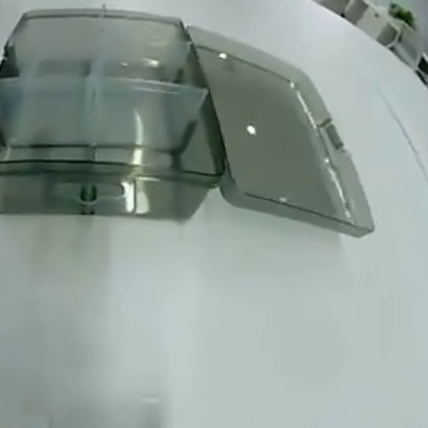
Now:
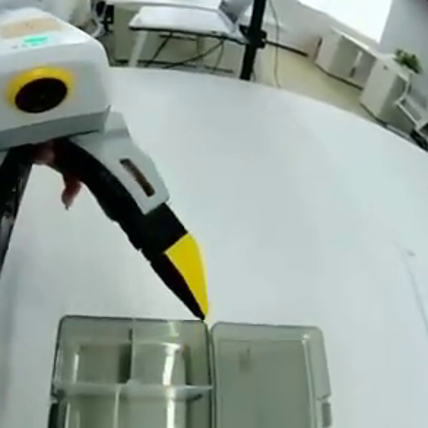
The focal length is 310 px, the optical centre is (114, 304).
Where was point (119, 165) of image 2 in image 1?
out of view
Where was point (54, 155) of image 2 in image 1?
out of view
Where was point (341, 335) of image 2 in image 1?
[328, 108]
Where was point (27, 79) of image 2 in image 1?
out of view
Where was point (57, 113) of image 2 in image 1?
out of view
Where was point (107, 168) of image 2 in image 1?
out of view
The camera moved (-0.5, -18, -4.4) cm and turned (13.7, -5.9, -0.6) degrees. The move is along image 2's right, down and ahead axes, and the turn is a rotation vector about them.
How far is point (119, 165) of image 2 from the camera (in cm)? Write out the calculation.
Match in image 1: out of view, so can't triangulate
Depth by eye ~ 16.2 cm
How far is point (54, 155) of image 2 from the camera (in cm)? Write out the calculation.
Match in image 1: out of view, so can't triangulate
Depth by eye ~ 18.1 cm
